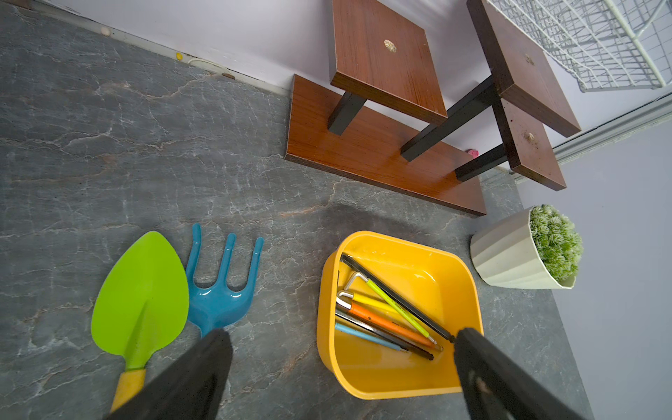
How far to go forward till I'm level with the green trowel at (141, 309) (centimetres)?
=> 9.3 centimetres
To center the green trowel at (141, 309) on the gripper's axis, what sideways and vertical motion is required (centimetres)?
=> left 18.4 centimetres, down 9.1 centimetres
